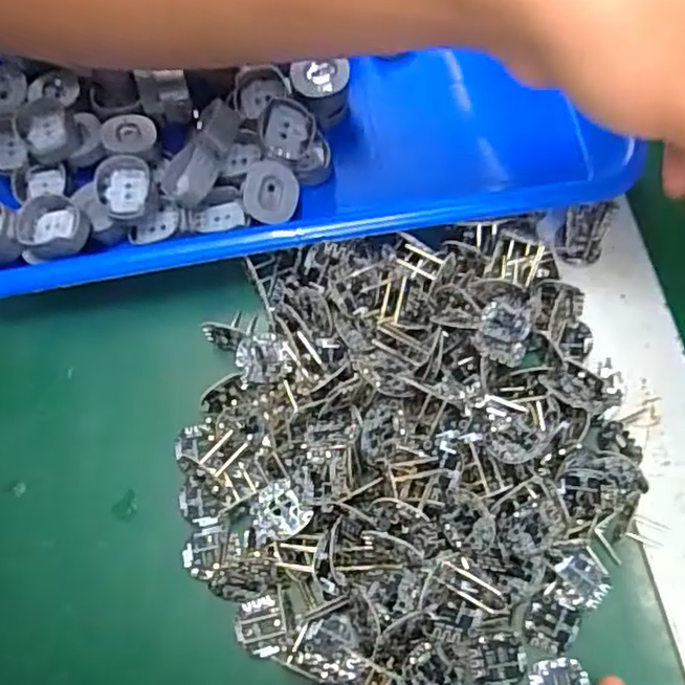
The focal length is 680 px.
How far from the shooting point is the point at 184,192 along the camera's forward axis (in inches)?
13.35

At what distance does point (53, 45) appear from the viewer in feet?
0.995

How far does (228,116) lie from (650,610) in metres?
0.302

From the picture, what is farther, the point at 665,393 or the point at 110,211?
the point at 110,211

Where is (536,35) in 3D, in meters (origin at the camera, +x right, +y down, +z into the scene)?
(0.065, -0.099, 0.235)

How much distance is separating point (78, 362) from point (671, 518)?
0.919 feet

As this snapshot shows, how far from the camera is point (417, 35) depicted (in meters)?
0.261

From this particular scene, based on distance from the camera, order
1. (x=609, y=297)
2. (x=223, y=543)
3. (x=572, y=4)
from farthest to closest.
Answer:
(x=609, y=297)
(x=223, y=543)
(x=572, y=4)

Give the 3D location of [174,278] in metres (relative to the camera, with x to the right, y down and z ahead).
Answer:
(-0.080, -0.029, 0.348)

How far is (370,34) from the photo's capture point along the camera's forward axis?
0.266 metres

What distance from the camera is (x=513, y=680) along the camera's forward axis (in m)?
0.255

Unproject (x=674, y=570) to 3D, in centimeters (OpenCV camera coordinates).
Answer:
(14.2, 9.7, 26.8)

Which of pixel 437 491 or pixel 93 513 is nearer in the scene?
pixel 437 491

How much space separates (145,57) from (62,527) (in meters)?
0.197

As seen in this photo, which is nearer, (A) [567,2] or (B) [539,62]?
(A) [567,2]

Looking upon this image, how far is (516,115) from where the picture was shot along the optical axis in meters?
0.375

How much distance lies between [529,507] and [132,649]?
0.177 m

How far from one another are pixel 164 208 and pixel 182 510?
145mm

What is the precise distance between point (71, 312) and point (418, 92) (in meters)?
0.217

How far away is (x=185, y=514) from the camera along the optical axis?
0.973 ft

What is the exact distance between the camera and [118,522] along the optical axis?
0.984ft

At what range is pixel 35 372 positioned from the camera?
33.3cm

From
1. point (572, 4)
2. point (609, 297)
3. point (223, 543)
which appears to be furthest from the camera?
point (609, 297)
